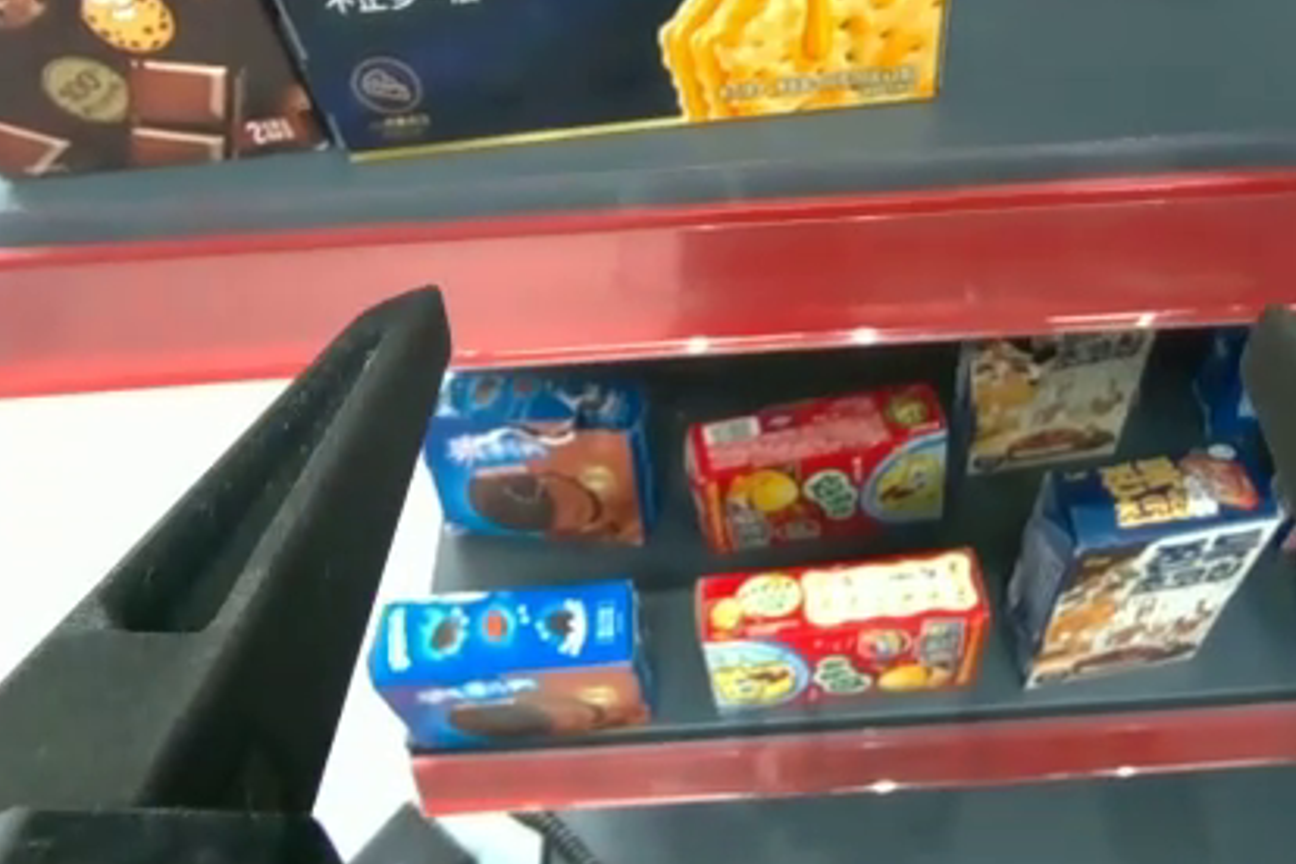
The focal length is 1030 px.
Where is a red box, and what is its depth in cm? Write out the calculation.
Pixel: (821, 468)
Edges: (693, 488), (944, 451)
Apparent size = sqrt((944 - 693)^2 + (488 - 451)^2) = 254 px
Actual size ≈ 14.9 cm
Depth = focal length * actual size / apparent size = 1030 * 14.9 / 254 = 60.4 cm
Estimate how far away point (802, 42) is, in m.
0.261
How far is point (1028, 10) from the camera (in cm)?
30.2
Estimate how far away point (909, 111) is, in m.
0.274
